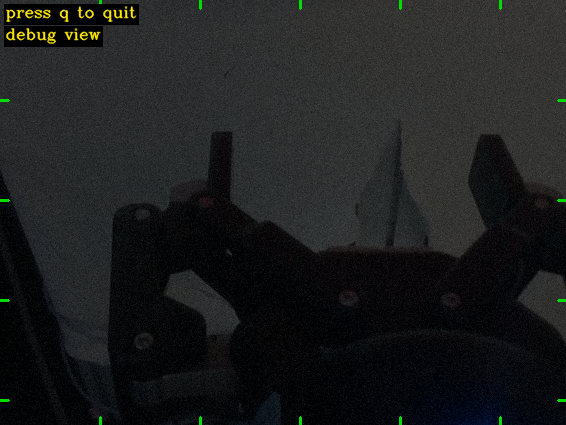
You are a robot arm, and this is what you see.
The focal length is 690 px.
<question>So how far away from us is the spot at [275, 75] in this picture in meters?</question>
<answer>0.589</answer>
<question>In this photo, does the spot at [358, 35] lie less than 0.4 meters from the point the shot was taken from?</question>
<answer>No</answer>
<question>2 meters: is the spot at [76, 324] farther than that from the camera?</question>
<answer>No</answer>
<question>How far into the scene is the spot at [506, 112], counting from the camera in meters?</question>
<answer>0.610</answer>
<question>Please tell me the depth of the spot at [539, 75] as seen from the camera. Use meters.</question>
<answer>0.586</answer>
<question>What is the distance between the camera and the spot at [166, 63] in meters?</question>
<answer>0.583</answer>
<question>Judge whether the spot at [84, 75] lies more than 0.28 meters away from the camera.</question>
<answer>Yes</answer>
